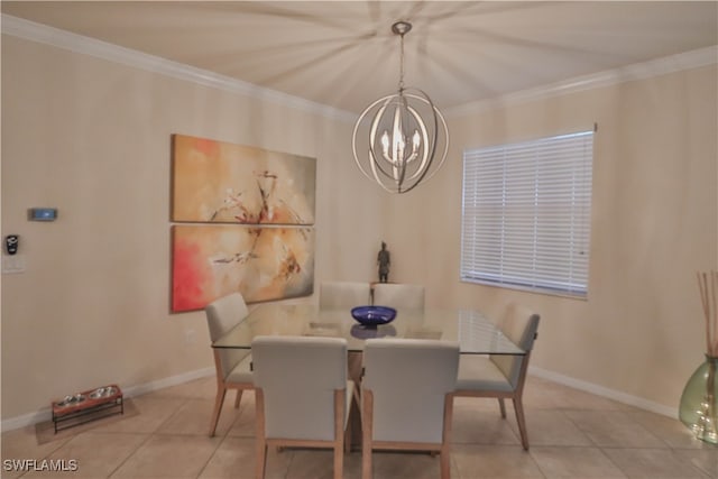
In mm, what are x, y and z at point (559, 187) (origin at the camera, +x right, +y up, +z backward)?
(1781, 459, -3486)

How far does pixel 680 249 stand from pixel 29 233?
176 inches

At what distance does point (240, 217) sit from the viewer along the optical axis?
356 centimetres

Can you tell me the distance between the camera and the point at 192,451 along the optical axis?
7.68ft

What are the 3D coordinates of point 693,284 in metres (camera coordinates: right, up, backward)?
(2.38, -0.32, -2.79)

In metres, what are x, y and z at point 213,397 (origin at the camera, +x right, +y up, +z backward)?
(-1.14, -1.24, -3.07)

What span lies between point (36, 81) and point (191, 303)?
186 cm

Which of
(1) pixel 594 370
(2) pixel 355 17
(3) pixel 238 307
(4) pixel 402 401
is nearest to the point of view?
(4) pixel 402 401

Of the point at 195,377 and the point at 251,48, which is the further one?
the point at 195,377

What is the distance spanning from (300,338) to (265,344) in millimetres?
161

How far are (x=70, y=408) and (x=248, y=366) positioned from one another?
1188mm

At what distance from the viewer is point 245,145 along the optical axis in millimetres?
3582

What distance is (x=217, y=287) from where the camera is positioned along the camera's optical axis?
3.43 meters

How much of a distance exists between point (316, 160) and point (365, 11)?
2.04m

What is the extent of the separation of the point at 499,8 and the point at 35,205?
312 cm

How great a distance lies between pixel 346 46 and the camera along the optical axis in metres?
2.75

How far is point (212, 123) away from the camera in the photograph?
11.1ft

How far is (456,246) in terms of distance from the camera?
167 inches

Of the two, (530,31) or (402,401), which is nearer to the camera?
(402,401)

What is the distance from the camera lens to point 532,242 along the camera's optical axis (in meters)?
3.68

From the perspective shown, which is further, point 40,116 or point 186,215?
point 186,215

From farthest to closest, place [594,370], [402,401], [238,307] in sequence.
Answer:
[594,370]
[238,307]
[402,401]

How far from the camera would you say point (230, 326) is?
2596mm
